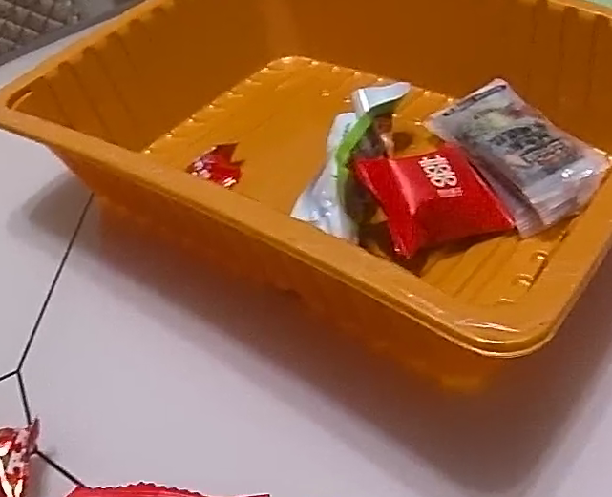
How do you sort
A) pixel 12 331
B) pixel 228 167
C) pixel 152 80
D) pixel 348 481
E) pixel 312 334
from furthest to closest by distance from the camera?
pixel 152 80, pixel 228 167, pixel 12 331, pixel 312 334, pixel 348 481

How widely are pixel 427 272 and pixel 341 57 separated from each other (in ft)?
0.60

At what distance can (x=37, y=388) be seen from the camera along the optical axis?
0.27m

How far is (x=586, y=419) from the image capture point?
0.752ft

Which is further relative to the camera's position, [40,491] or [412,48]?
[412,48]

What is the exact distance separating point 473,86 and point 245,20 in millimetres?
139

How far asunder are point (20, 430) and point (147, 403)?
0.160 feet

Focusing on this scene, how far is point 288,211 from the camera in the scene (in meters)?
0.33

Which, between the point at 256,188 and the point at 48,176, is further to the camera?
the point at 48,176

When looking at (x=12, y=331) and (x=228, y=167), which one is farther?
(x=228, y=167)

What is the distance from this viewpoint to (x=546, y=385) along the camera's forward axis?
0.24m

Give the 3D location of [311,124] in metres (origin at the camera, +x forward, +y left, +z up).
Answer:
(0.377, -0.005, 0.066)

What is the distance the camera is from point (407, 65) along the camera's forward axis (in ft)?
1.27

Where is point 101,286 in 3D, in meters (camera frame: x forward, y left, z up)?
(0.309, 0.090, -0.016)

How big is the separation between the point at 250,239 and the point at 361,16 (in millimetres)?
197

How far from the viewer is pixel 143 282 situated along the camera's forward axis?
0.31m

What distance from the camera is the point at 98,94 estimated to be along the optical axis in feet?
1.16

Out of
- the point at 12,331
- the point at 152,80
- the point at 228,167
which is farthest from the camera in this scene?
the point at 152,80

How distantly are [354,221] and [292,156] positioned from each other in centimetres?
9.1

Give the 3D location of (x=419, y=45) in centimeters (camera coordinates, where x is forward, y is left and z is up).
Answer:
(37.6, -6.4, 11.1)

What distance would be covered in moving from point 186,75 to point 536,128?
191 millimetres

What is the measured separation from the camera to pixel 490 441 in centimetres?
22.8

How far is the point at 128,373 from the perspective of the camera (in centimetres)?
26.9
